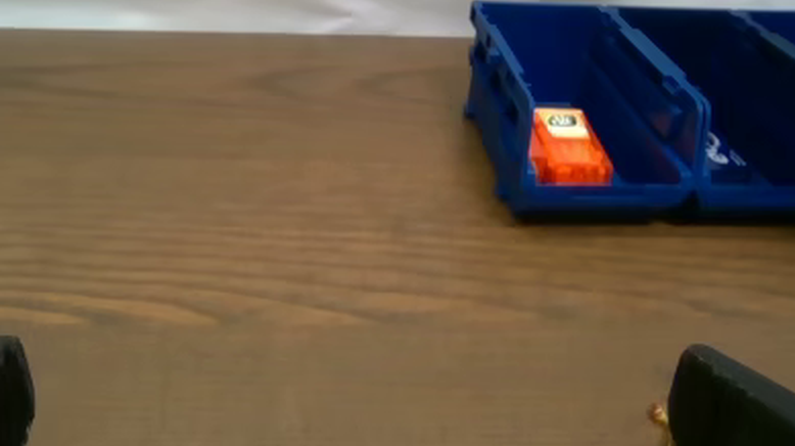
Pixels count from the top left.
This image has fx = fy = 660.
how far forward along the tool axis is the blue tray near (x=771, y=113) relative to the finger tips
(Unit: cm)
Estimated 34.5 centimetres.

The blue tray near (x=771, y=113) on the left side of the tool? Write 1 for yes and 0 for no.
0

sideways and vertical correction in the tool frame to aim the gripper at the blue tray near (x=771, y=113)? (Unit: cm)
Move the gripper 26.6 centimetres right and 10.6 centimetres down.

